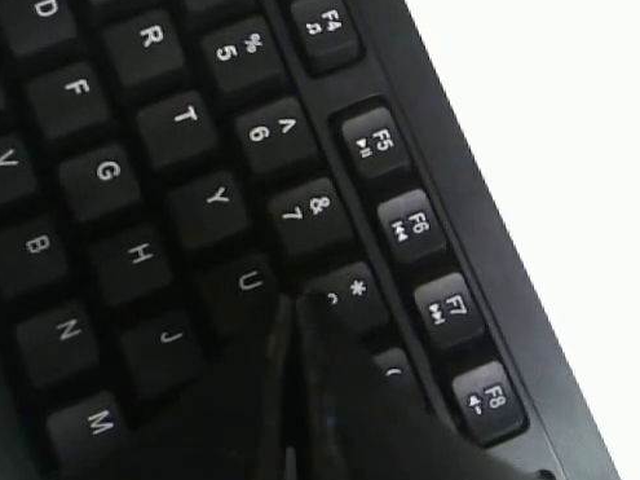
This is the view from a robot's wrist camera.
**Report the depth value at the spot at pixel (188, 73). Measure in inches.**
5.3 inches

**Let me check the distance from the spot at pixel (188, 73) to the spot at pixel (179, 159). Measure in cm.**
1.9 centimeters

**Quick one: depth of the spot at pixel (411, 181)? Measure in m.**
0.136 meters

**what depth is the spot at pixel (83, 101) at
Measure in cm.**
13.0 centimeters

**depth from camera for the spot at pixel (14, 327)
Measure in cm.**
12.8 centimeters

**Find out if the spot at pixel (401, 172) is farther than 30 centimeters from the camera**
No

